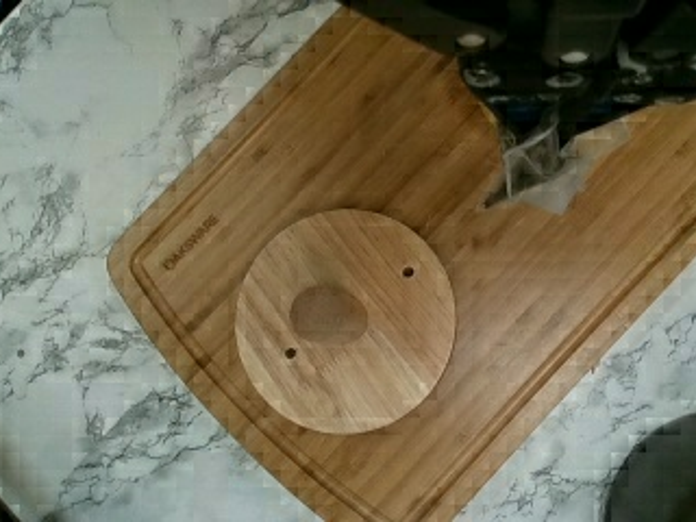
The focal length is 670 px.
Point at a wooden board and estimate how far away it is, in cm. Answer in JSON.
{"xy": [407, 131], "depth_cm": 46.2}
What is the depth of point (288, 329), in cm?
42.7
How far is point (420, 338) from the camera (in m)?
0.421
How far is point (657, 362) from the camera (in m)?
0.443
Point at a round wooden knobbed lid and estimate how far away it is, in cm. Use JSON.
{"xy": [344, 320], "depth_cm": 37.4}
